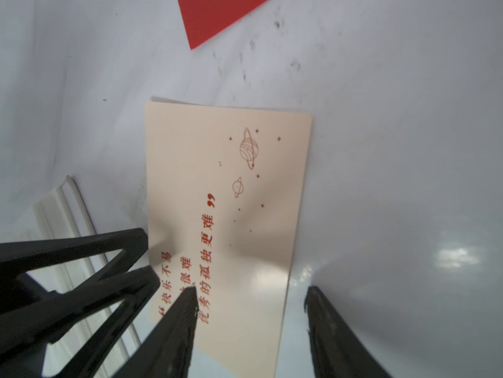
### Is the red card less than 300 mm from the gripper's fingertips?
yes

